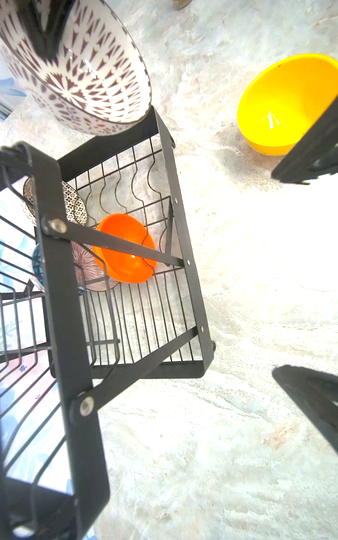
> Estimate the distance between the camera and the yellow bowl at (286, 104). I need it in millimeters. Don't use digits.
two hundred sixty-eight millimetres
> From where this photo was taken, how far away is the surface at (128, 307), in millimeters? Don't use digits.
three hundred seventy-three millimetres
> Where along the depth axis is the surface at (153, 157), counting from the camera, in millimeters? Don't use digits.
three hundred forty-one millimetres
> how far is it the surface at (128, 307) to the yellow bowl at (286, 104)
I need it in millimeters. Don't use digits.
four hundred millimetres
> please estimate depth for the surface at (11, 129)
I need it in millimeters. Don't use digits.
five hundred forty-seven millimetres
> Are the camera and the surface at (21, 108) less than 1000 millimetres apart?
yes
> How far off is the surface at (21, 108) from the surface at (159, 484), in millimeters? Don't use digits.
nine hundred forty-three millimetres
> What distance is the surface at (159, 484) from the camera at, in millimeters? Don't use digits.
three hundred thirty-five millimetres
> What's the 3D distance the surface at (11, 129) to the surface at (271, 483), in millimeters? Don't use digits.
nine hundred fifty-eight millimetres
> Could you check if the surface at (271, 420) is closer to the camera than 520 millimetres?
yes
